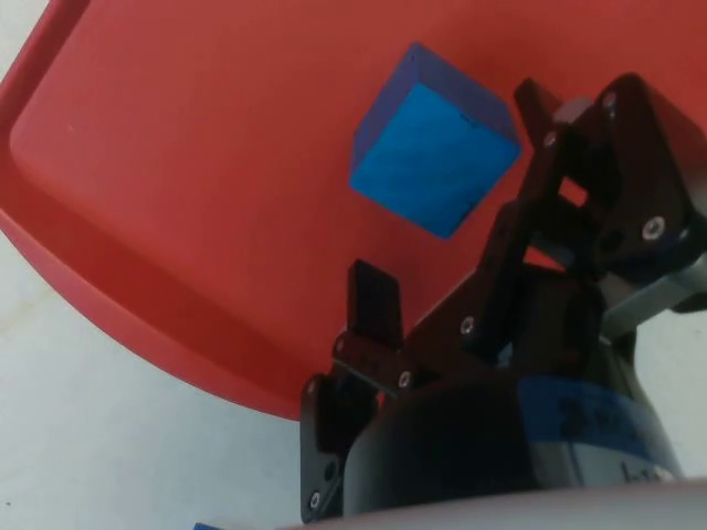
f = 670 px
| farther from lens, the point at (206, 209) or the point at (318, 52) | point at (206, 209) |
| the point at (86, 493) observed depth (m) | 0.469 |
| camera range gap the point at (280, 484) over the point at (14, 77) (m) | 0.160 |
| measured depth of the point at (346, 203) (m) | 0.330 |
| range to the point at (139, 126) (m) | 0.311 |
